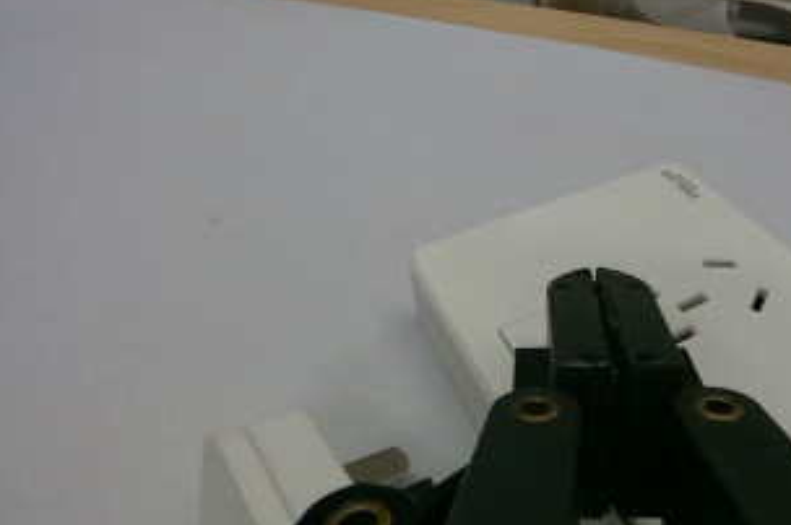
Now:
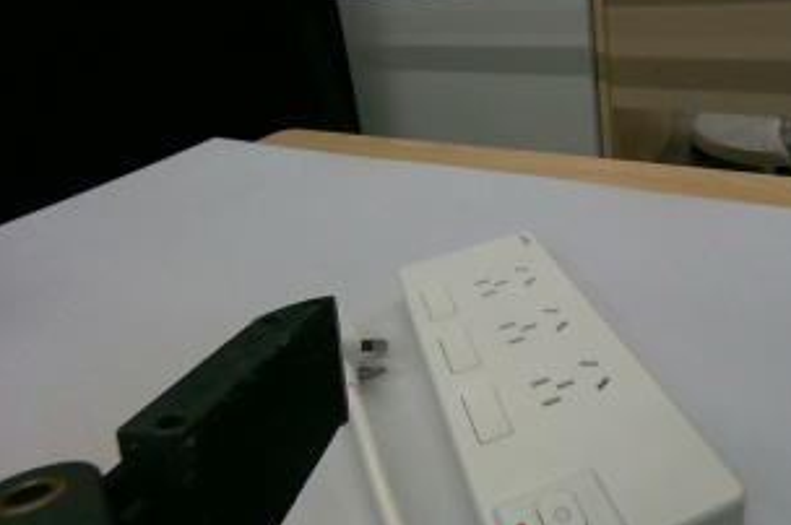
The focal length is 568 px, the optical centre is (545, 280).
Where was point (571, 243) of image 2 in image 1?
[711, 179]
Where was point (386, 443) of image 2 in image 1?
out of view
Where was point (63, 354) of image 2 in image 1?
out of view
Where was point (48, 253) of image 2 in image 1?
out of view
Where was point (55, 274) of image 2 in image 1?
out of view
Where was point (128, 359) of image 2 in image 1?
out of view
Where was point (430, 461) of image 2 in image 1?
out of view
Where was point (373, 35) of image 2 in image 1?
out of view
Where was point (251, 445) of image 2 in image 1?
on the gripper
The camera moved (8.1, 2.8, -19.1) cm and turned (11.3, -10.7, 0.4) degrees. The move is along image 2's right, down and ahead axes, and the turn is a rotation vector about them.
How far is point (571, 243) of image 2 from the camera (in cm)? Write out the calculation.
Match in image 1: (711, 179)
Lens distortion: small
With the camera's turn undone = (711, 179) rotated by (-11.3, 10.7, -0.4) degrees = (830, 287)
Parallax in x = 830 - 571 = 259 px
Pixels from centre = 830 - 545 = 285 px
Depth = (focal length * move right - pixels from centre * move ahead) / parallax = (568 * 8.1 - 285 * (-19.1)) / 259 = (4600.8 - (-5443.5)) / 259 = 10044.3 / 259 = 38.8 cm
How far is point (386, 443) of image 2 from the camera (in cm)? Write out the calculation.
Match in image 1: out of view, so can't triangulate
Estimated depth ~ 25.5 cm
